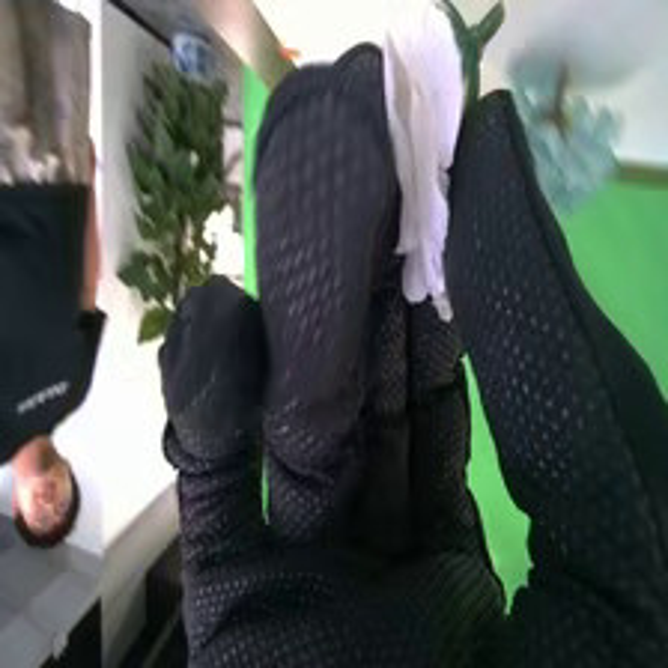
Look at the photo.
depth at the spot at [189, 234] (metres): 2.70
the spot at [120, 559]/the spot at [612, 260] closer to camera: spot at [612, 260]
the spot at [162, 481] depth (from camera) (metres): 3.05
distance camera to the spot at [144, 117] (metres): 2.54
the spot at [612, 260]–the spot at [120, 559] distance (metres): 3.27
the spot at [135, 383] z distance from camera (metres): 2.71
